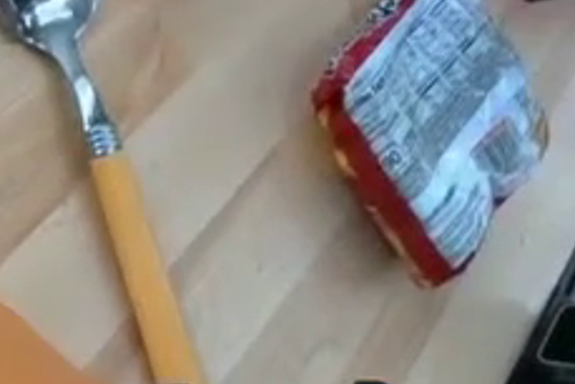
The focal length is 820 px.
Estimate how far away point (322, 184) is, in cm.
33.4
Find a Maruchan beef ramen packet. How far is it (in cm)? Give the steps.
Location: (430, 114)
Endpoints: (367, 20), (493, 207)
Apparent span = sqrt((493 - 367)^2 + (207 - 20)^2) = 225 px
True span ≈ 9.5 cm
Depth = focal length * true span / apparent span = 820 * 9.5 / 225 = 34.6 cm
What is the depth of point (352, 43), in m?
0.33
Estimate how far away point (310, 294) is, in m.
0.33
